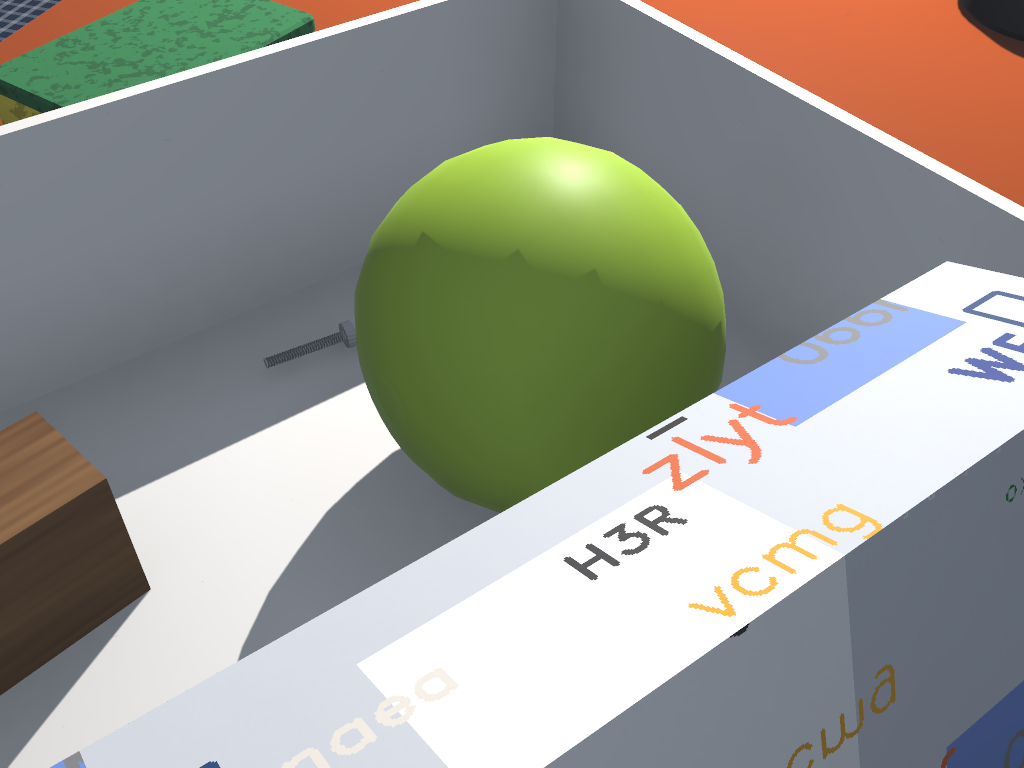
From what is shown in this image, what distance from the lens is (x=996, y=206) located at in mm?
212

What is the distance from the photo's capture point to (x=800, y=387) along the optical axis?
0.160 metres

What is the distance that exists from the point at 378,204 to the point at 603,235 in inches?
4.92

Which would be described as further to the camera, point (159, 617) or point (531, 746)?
point (159, 617)

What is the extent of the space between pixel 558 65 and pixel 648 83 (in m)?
0.040

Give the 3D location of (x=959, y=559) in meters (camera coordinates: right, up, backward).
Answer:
(0.059, -0.023, -0.139)

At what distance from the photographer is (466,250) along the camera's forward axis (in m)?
0.195

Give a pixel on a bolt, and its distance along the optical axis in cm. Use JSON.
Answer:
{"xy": [316, 345], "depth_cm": 28.2}

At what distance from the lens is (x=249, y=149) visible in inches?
10.58

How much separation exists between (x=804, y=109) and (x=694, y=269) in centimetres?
6.3

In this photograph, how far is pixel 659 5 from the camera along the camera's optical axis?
0.448 m

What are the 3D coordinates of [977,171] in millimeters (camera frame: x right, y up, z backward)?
(157, 72, -357)

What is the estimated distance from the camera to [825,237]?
25.4 centimetres

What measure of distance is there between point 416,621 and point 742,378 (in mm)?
67

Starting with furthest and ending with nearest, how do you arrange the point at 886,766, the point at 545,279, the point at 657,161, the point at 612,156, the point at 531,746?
the point at 657,161
the point at 612,156
the point at 545,279
the point at 886,766
the point at 531,746

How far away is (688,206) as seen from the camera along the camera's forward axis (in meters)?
0.291

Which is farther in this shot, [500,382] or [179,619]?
[179,619]

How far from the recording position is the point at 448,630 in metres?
0.127
